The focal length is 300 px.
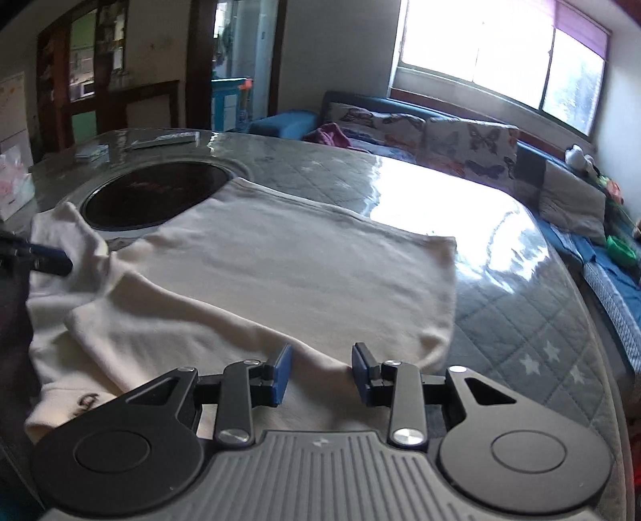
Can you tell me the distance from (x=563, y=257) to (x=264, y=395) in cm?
166.9

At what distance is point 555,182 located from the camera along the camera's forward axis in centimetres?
145.8

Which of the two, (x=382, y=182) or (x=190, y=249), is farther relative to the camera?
(x=382, y=182)

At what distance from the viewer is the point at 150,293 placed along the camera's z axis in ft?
0.607

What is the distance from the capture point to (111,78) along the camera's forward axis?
168.7 cm

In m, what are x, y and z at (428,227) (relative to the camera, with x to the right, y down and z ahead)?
(0.136, -0.062, 0.354)

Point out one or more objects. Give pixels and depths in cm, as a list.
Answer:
- round black inset [154, 194]: 35.9 cm
- quilted grey table [521, 313]: 24.4 cm
- cream shirt [281, 265]: 25.1 cm

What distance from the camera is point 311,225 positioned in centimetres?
30.7

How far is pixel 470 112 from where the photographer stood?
1.825m

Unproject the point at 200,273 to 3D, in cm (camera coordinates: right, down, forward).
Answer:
(-9.9, -0.3, 23.1)

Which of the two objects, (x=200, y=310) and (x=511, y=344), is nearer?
(x=200, y=310)

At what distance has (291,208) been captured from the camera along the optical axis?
333 millimetres

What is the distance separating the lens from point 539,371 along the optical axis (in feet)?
0.618

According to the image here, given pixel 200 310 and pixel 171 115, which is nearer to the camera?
pixel 200 310

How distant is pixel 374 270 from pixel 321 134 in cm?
141.7

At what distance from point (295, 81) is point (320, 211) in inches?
77.01

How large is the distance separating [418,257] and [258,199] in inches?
7.65

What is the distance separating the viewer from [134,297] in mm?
182
